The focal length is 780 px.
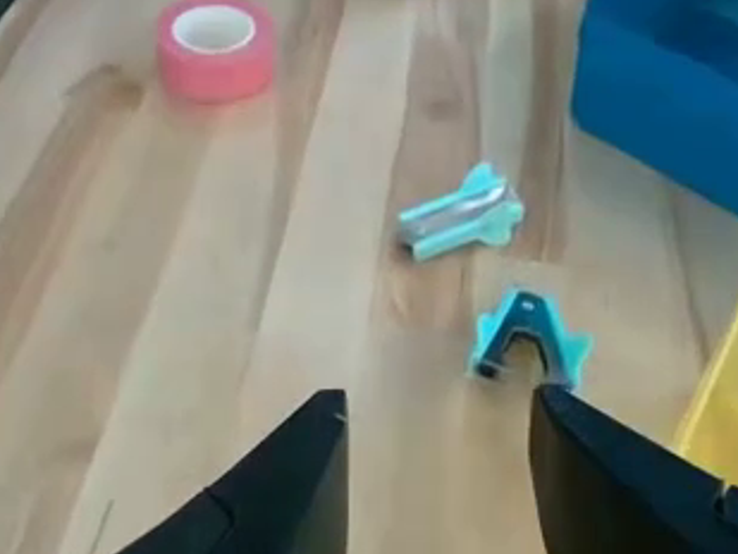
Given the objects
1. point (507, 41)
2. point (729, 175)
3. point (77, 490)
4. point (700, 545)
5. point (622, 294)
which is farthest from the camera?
point (507, 41)

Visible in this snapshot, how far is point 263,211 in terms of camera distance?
0.36 m

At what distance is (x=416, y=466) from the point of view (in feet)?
0.94

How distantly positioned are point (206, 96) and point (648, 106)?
223mm

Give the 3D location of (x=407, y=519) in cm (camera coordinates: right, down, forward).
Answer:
(1.4, 8.6, 27.3)

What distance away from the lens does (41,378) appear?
299 mm

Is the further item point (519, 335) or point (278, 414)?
point (519, 335)

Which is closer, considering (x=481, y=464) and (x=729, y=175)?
(x=481, y=464)

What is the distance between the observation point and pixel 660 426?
0.998 feet

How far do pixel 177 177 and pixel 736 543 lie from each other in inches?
13.32

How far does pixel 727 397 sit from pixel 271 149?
9.39 inches

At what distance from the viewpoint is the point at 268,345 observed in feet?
1.04

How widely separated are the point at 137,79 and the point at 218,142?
0.07 metres

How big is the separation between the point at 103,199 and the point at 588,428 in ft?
1.02

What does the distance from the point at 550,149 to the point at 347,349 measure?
0.554 feet

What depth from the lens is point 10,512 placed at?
0.867ft

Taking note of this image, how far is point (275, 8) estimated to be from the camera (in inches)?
18.61

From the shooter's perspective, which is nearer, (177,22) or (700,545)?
(700,545)

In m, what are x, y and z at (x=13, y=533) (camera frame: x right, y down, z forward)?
(-0.119, 0.086, 0.260)

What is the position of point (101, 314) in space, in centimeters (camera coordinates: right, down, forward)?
(-10.9, 1.5, 32.0)

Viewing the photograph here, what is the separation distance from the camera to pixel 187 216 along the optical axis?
35.8 cm

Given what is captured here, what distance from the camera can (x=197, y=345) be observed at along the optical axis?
1.029ft

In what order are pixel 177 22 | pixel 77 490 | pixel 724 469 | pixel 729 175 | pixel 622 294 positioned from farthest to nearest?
pixel 177 22, pixel 729 175, pixel 622 294, pixel 724 469, pixel 77 490
